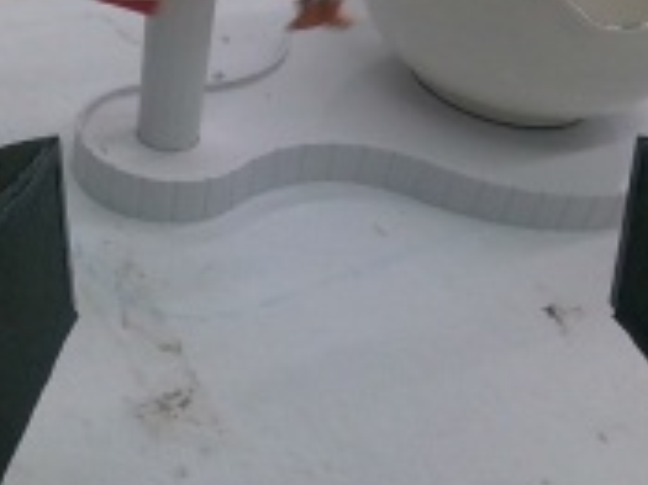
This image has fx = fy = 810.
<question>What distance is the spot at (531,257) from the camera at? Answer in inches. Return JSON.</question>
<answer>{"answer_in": 10.6}</answer>
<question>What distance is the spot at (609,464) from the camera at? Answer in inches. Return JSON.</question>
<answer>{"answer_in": 8.2}</answer>
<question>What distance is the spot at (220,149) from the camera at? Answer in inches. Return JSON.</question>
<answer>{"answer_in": 10.1}</answer>
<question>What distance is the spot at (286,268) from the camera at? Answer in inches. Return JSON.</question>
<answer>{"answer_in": 9.4}</answer>
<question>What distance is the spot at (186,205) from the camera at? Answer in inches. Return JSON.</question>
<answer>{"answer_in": 9.6}</answer>
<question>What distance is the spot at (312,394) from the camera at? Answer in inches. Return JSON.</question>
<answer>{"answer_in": 8.1}</answer>
